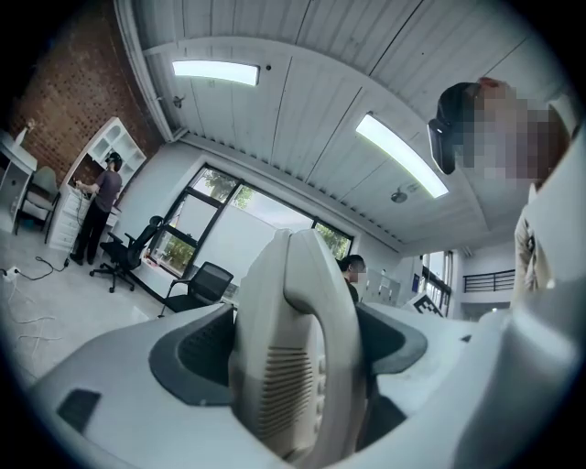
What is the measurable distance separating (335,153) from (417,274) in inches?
133.84

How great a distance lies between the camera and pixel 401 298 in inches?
96.05

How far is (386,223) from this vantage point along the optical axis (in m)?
2.486

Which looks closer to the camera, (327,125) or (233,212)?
(327,125)

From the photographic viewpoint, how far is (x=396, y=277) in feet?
8.317

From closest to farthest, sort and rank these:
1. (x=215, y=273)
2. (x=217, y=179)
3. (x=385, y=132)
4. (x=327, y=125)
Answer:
(x=385, y=132)
(x=327, y=125)
(x=215, y=273)
(x=217, y=179)

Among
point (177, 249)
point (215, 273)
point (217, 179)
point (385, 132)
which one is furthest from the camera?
point (217, 179)

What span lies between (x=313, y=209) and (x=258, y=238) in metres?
1.143

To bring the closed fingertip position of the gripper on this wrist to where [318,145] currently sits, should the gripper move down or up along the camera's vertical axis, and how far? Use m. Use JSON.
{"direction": "up", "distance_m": 1.278}

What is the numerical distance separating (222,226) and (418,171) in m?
2.847

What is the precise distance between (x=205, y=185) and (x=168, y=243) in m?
1.323

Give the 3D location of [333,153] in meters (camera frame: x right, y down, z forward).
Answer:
(0.531, -1.123, 1.708)

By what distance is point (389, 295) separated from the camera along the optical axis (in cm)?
190.5

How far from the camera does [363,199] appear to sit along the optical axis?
2.233 m

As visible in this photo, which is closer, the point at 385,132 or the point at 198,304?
the point at 385,132

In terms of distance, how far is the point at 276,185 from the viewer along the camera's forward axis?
94.59 inches

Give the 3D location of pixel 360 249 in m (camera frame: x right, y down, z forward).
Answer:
(1.238, 0.275, 2.486)

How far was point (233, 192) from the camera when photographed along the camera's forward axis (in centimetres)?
247.8

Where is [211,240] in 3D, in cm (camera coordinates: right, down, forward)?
(-145.3, 9.3, 222.0)

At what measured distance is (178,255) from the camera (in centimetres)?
203.7

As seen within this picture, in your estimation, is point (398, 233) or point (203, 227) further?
point (398, 233)

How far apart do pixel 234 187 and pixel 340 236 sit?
2344mm

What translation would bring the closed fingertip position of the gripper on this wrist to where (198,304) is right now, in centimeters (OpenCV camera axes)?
(-120.1, 80.4, 129.5)

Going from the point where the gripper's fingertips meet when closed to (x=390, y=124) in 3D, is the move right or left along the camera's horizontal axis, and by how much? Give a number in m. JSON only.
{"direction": "right", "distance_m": 0.979}

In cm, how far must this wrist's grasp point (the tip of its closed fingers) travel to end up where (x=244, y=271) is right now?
236.0

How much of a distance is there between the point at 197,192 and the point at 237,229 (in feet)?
3.758

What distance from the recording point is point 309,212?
2681mm
